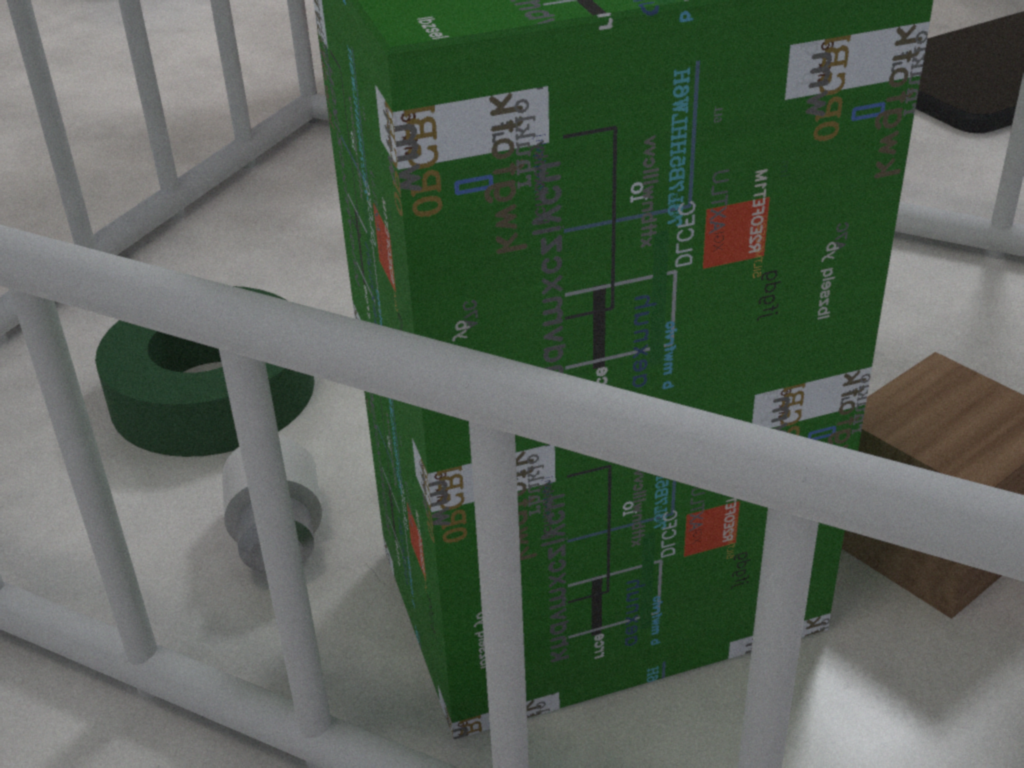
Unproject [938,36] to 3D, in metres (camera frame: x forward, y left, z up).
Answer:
(0.573, -0.194, 0.158)

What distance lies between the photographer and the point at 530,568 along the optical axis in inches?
10.00

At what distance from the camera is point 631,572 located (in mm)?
265

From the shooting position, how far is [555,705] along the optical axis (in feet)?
0.92

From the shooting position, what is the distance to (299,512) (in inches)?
12.28

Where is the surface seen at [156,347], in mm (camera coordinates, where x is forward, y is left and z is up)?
(380, 108, 11)

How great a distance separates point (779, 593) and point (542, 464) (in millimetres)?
69

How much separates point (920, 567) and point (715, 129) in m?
0.14

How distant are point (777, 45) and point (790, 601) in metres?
0.09

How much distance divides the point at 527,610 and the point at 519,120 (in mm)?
109

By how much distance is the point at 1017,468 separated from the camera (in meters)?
0.28

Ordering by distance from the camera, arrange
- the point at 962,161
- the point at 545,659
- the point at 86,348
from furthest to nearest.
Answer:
1. the point at 962,161
2. the point at 86,348
3. the point at 545,659

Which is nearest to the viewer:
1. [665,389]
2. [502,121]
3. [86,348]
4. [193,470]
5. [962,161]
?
[502,121]

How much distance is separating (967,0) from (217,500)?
0.48 metres

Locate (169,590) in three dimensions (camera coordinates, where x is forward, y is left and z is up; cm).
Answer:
(31.8, 8.7, -5.2)

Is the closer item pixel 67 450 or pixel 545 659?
pixel 67 450

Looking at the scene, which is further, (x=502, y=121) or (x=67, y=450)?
(x=67, y=450)

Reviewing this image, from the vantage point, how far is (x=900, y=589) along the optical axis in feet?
1.01

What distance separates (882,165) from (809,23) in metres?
0.03

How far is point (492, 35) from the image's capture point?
187 millimetres

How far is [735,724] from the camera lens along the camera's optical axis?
0.28 meters

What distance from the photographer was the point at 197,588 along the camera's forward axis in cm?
31.8
